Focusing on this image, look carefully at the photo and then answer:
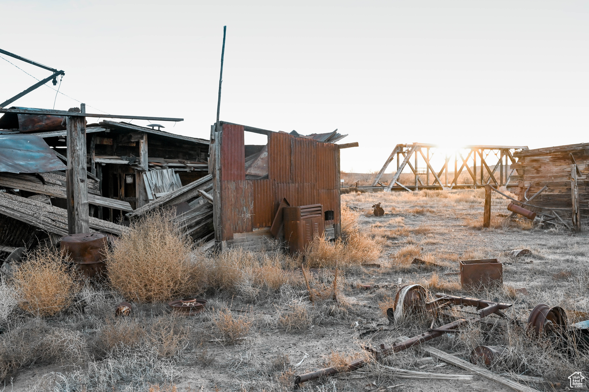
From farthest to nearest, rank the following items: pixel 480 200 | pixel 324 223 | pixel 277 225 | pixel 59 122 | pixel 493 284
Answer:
pixel 480 200, pixel 59 122, pixel 324 223, pixel 277 225, pixel 493 284

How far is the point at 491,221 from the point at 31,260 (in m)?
15.1

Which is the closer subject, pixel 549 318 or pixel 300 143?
pixel 549 318

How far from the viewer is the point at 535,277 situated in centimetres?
748

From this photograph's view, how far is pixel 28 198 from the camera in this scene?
10141 mm

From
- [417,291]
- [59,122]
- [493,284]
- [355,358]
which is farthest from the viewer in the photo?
[59,122]

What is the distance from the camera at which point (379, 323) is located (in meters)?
5.21

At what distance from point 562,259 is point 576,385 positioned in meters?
6.81

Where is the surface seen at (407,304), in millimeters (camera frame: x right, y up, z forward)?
(1409, -1343, 4945)

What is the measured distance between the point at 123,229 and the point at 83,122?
9.07 ft

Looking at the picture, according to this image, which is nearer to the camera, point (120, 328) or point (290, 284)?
point (120, 328)

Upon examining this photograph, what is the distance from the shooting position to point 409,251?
9953 millimetres

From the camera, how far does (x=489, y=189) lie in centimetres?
1469

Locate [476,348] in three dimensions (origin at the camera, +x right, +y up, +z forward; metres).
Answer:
(1.86, -1.55, 4.06)

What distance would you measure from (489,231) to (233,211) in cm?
1018

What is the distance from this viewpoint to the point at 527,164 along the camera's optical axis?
1616cm

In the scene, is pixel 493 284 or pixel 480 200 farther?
pixel 480 200

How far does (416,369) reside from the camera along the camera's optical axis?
384 cm

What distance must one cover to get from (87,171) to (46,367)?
11.5 m

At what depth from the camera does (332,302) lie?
19.6 feet

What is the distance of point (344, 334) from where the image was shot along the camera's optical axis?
16.0 ft

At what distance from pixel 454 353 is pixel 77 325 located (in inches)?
180

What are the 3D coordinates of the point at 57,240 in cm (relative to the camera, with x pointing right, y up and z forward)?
(-461, -87, 776)
